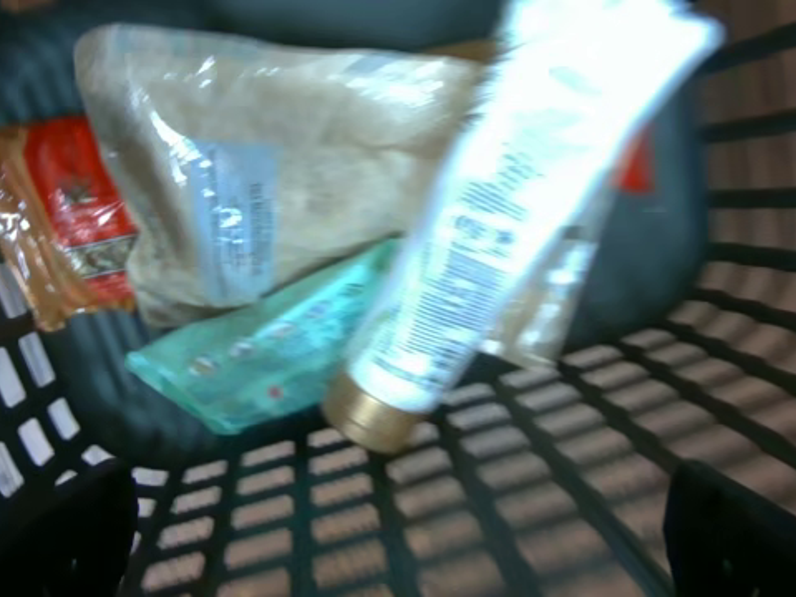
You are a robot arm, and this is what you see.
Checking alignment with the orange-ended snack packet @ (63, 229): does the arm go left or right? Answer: left
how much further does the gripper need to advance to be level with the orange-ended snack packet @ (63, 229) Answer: about 17.0 cm
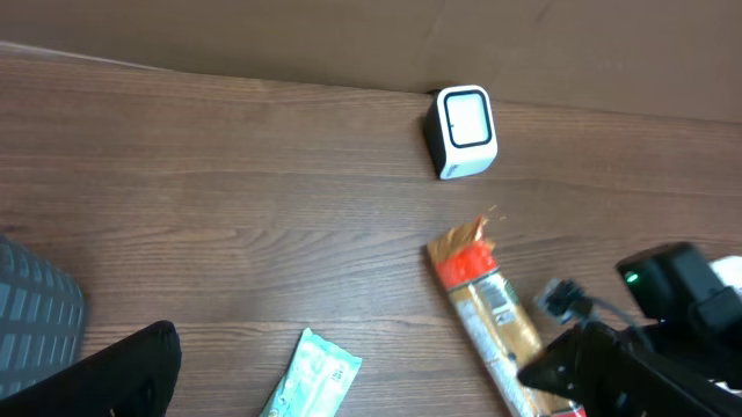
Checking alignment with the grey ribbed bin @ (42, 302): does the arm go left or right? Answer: left
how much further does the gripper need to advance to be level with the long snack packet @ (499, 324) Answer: about 29.3 cm
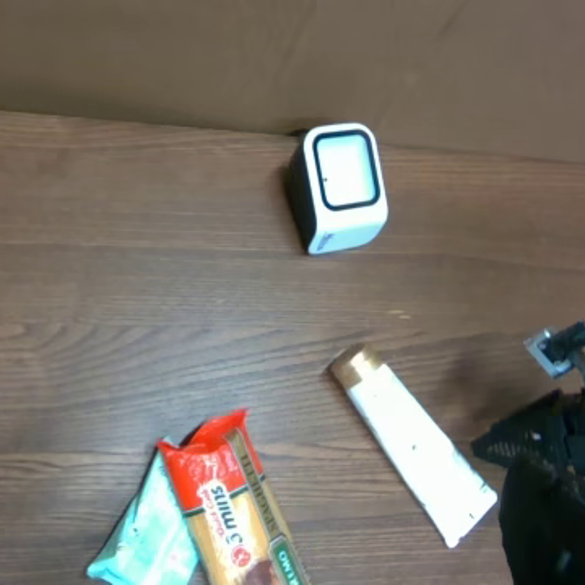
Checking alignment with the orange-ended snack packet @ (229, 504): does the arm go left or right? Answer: right
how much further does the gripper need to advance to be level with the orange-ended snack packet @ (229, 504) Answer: about 25.8 cm
